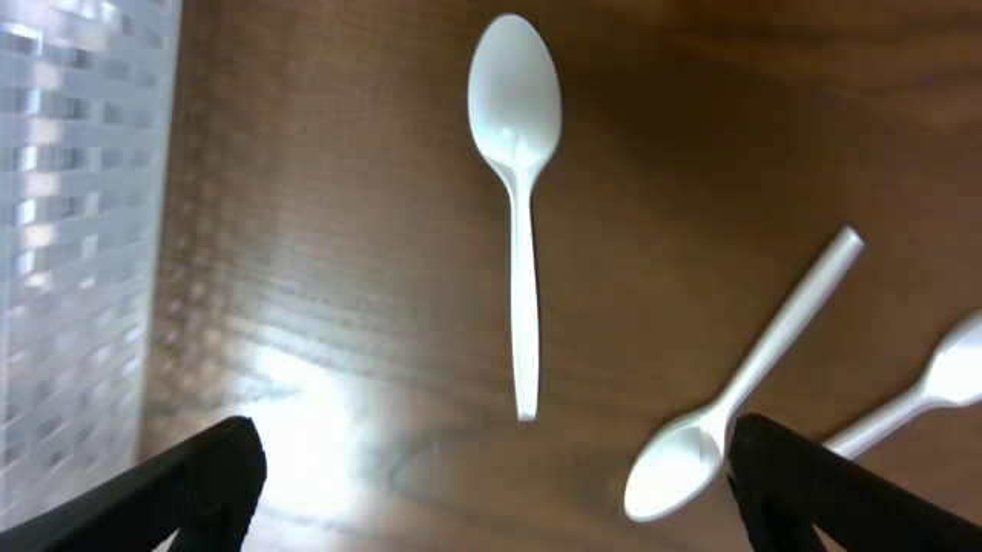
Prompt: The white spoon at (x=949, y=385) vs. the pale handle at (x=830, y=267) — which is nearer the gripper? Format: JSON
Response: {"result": "pale handle"}

